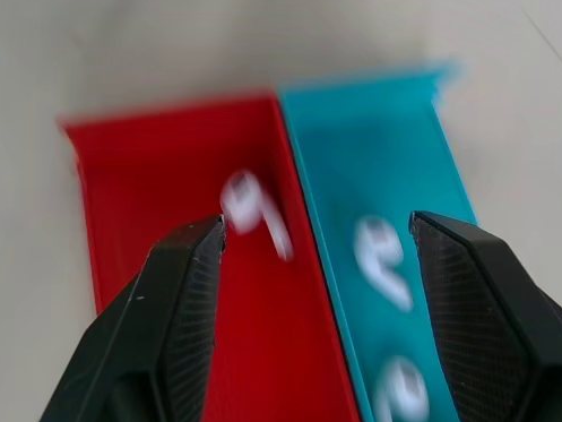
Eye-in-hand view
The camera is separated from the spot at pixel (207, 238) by 3 inches.
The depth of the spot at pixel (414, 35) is 9 inches.
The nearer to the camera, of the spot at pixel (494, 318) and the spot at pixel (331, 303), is the spot at pixel (494, 318).
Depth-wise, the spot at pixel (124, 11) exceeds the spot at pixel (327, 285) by 2 inches.
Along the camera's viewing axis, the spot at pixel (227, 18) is 9 inches out.
